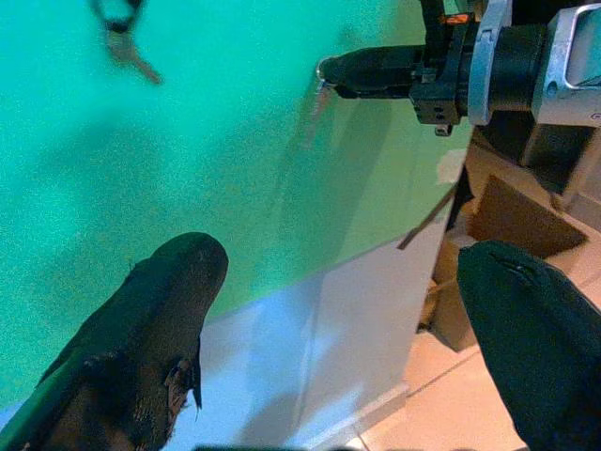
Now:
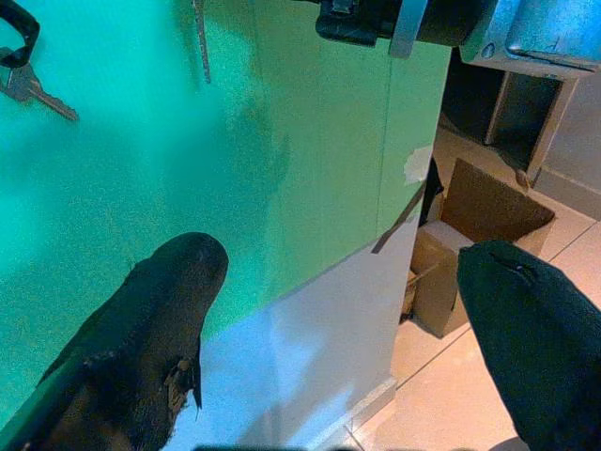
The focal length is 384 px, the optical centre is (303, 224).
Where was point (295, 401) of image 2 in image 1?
[308, 389]
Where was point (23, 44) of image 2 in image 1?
[129, 14]
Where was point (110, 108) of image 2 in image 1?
[184, 77]
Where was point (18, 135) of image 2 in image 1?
[109, 91]
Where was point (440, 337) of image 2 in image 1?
[457, 351]
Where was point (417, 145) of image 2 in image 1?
[451, 147]
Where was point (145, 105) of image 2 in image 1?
[212, 78]
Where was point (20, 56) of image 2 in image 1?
[124, 24]
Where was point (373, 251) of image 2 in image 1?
[398, 247]
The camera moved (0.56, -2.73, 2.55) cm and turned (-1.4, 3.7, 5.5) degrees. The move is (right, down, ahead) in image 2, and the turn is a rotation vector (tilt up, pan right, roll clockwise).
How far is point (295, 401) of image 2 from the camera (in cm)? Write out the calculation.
Same point in image 1: (308, 389)
Lens distortion: small
Without the rotation = (308, 389) rotated by (1.4, -3.7, -5.5) degrees = (298, 378)
Parallax in y = 378 − 401 = -23 px
Pixels from centre = 378 − 224 = 154 px
Depth = (focal length × move down − pixels from centre × move ahead) / parallax = (384 × (-2.73) − 154 × 2.55) / (-23) = (-1048.32 − 392.7) / (-23) = -1441.02 / (-23) = 62.7 cm
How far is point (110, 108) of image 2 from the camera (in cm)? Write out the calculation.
Same point in image 1: (184, 77)
Lens distortion: small
Without the rotation = (184, 77) rotated by (1.4, -3.7, -5.5) degrees = (140, 76)
Parallax in y = 76 − 108 = -32 px
Pixels from centre = 76 − 224 = -148 px
Depth = (focal length × move down − pixels from centre × move ahead) / parallax = (384 × (-2.73) − (-148) × 2.55) / (-32) = (-1048.32 − (-377.4)) / (-32) = -670.92 / (-32) = 21.0 cm
